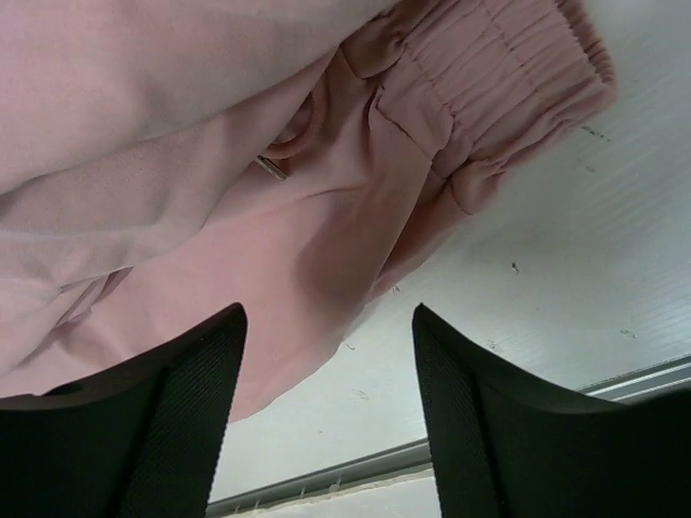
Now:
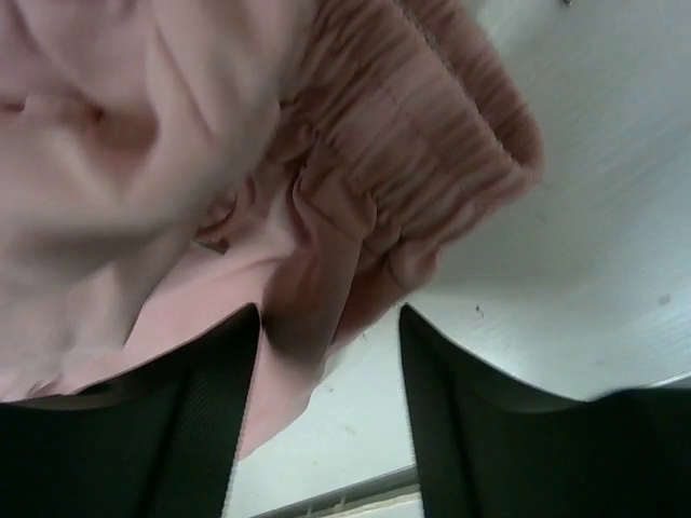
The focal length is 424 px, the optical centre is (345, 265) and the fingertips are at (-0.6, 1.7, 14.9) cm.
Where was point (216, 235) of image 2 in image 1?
[286, 152]
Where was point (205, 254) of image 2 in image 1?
[267, 176]
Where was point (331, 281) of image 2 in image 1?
[396, 195]
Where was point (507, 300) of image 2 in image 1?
[545, 258]
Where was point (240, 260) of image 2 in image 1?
[294, 192]
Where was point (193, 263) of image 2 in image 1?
[252, 188]
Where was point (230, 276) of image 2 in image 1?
[279, 211]
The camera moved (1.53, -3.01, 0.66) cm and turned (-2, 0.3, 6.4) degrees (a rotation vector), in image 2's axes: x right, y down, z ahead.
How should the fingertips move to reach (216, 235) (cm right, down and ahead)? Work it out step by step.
Same point in image 1: (286, 152)
Lens distortion: small
With the camera's turn undone = (286, 152) rotated by (2, -0.3, -6.4) degrees = (270, 143)
Parallax in y = 143 - 235 = -92 px
Pixels from centre = 143 - 265 = -122 px
Depth = (focal length * move down - pixels from centre * move ahead) / parallax = (424 * (-3.01) - (-122) * 0.66) / (-92) = (-1276.24 - (-80.52)) / (-92) = -1195.72 / (-92) = 13.0 cm
Right of the camera = (x - centre x) * depth / focal length = (216 - 345) * 13.0 / 424 = -4.0 cm
Down from the camera = (y - centre y) * depth / focal length = (235 - 265) * 13.0 / 424 = -0.9 cm
Offset = (right, down, depth) - fingertips = (-4.0, -0.9, 13.0) - (-0.6, 1.7, 14.9) = (-3.4, -2.6, -1.9) cm
Between the fingers? no
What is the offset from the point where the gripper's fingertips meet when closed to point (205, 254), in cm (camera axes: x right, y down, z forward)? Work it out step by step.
Same point in image 1: (267, 176)
Lens distortion: small
With the camera's turn undone = (267, 176) rotated by (2, -0.3, -6.4) degrees = (254, 170)
Parallax in y = 170 - 254 = -84 px
Pixels from centre = 170 - 265 = -95 px
Depth = (focal length * move down - pixels from centre * move ahead) / parallax = (424 * (-3.01) - (-95) * 0.66) / (-84) = (-1276.24 - (-62.7)) / (-84) = -1213.54 / (-84) = 14.4 cm
Right of the camera = (x - centre x) * depth / focal length = (205 - 345) * 14.4 / 424 = -4.8 cm
Down from the camera = (y - centre y) * depth / focal length = (254 - 265) * 14.4 / 424 = -0.4 cm
Offset = (right, down, depth) - fingertips = (-4.8, -0.4, 14.4) - (-0.6, 1.7, 14.9) = (-4.2, -2.1, -0.5) cm
Between the fingers? maybe
